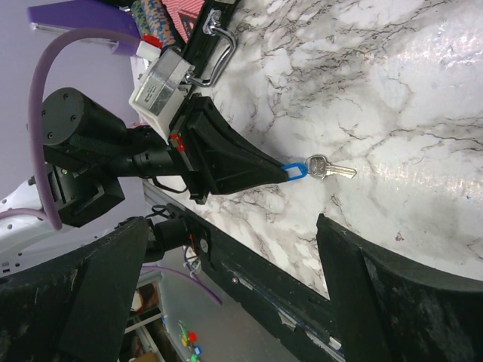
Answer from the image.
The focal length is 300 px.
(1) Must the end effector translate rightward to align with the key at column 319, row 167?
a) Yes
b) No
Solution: a)
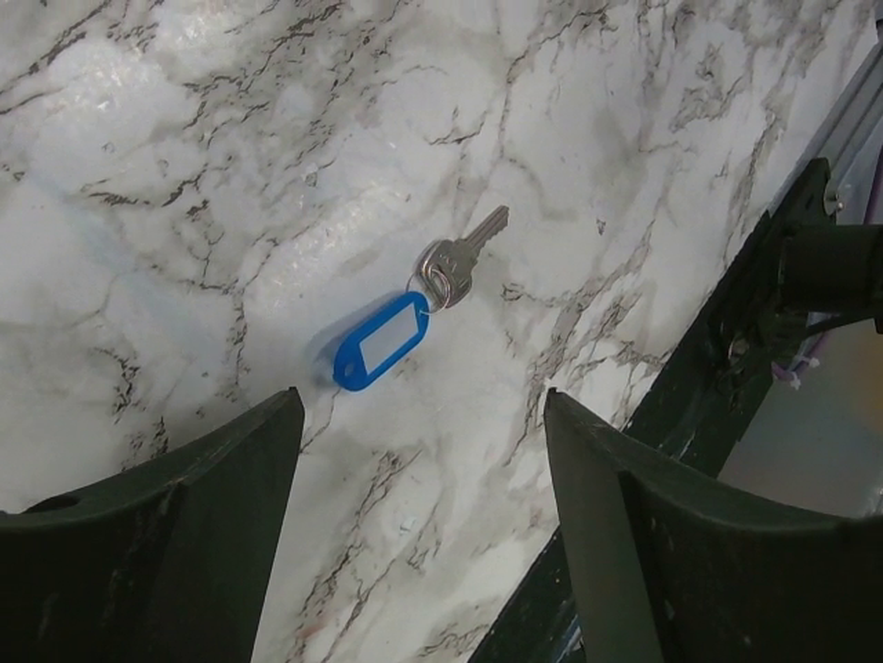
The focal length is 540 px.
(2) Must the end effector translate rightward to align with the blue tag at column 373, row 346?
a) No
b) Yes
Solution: a)
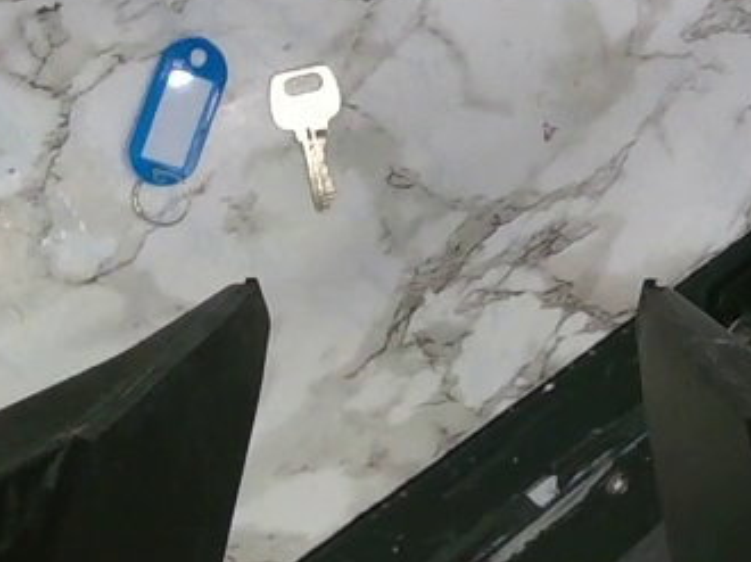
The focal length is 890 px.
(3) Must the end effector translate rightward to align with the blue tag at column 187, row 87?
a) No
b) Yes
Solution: a)
